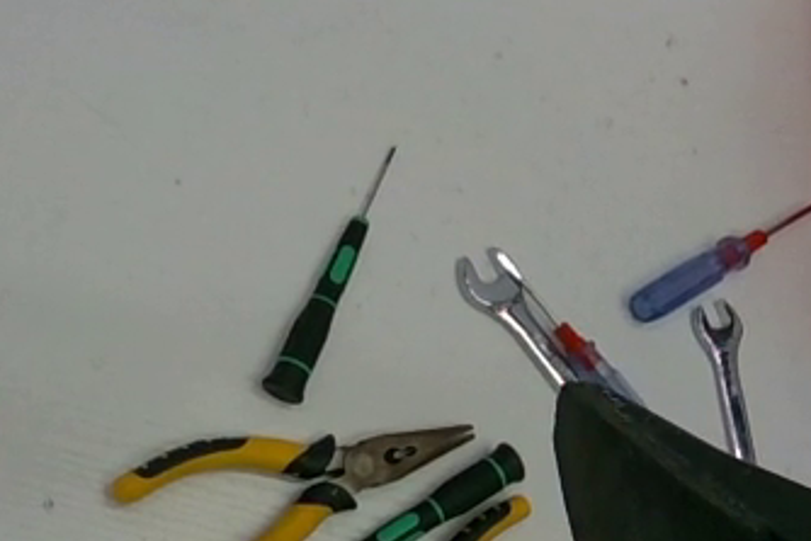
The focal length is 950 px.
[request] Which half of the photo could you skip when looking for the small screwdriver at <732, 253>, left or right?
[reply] left
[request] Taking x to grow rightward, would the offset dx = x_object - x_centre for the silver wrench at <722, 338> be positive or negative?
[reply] positive
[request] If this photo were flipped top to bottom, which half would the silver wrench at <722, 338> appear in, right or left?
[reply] right
